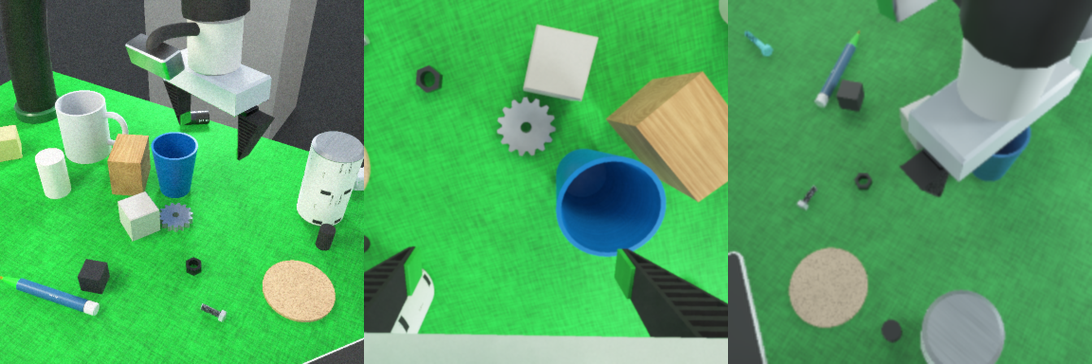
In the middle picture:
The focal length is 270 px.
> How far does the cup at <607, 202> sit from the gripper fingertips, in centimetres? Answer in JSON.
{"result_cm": 11.5}
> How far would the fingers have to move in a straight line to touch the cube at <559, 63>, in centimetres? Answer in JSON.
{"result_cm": 13.2}
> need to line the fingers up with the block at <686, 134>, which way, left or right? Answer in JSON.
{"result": "right"}
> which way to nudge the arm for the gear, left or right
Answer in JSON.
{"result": "right"}
